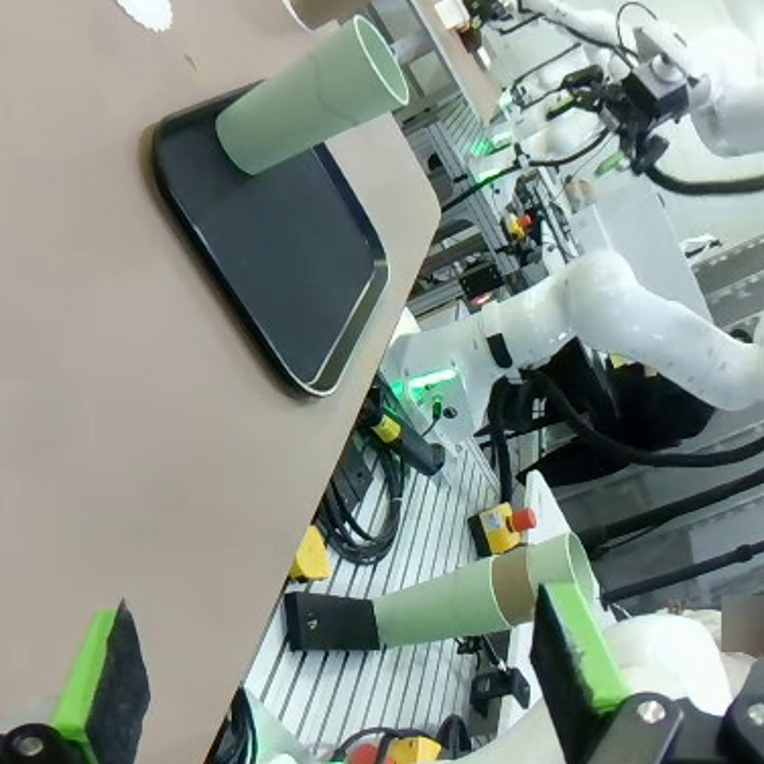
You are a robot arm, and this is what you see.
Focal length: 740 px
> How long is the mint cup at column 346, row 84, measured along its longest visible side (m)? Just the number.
0.172
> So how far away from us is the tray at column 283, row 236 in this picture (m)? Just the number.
0.669
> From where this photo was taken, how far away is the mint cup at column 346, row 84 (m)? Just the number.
0.556
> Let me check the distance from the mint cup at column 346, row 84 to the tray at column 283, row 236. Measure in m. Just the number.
0.165
